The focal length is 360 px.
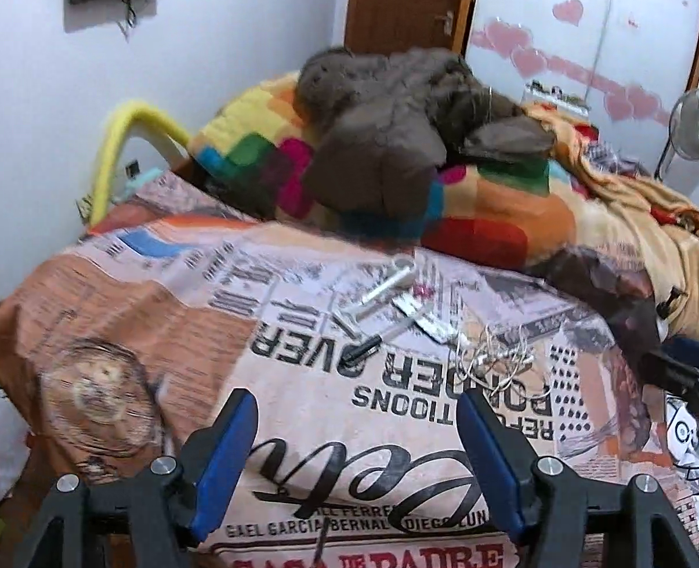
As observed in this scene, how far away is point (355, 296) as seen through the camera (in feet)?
1.38

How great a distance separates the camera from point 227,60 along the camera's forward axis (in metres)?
1.40

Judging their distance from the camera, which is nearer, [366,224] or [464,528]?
[464,528]

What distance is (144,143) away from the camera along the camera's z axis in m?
1.15

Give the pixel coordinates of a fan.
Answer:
(696,125)

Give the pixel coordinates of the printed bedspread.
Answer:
[299,452]

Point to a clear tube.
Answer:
(386, 284)

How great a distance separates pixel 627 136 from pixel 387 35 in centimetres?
185.7

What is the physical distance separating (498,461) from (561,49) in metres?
2.27

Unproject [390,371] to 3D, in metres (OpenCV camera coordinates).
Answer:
(0.040, 0.086, 0.346)

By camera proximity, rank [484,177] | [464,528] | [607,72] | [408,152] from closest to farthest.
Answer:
[464,528], [408,152], [484,177], [607,72]

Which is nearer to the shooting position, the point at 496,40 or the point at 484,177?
the point at 484,177

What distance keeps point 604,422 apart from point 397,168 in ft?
1.32

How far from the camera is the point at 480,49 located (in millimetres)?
1619

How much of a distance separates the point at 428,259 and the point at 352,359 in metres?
0.20

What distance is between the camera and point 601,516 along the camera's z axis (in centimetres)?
5.6

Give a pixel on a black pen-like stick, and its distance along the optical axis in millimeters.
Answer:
(366, 349), 357 millimeters

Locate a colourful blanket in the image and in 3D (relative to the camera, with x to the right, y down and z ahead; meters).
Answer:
(502,209), at (0.247, -0.124, 0.532)

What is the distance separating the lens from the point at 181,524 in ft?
0.20

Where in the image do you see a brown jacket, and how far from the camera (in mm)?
(392, 122), 451 mm

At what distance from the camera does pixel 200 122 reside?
1.42 meters

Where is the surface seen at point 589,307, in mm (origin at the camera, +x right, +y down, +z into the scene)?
(396, 33, 491)

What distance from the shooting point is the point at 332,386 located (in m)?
0.33
